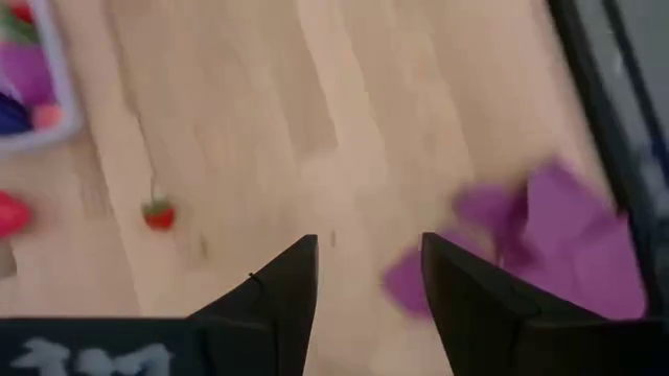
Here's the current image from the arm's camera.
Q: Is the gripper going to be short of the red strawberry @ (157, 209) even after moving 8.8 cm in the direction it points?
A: Yes.
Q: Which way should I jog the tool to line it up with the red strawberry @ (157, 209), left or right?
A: Left!
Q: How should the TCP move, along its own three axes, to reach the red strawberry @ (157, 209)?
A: 18.7 cm to the left; 7.8 cm down; 20.6 cm forward.
